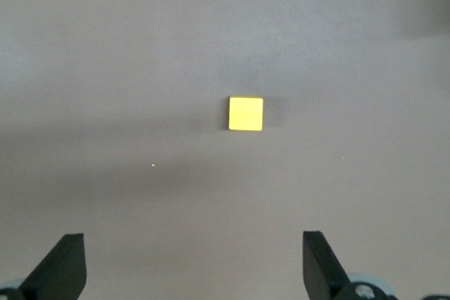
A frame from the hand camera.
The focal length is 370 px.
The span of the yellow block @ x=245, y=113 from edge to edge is 51 mm.
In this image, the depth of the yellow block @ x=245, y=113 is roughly 550 mm.
